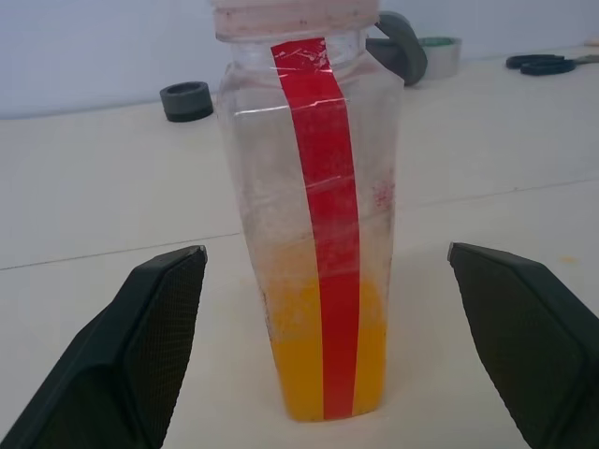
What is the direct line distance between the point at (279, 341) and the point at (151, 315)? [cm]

6.5

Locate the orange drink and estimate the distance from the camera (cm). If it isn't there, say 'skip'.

(299, 368), 13.1 cm

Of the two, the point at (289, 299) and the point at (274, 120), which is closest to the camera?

point at (274, 120)

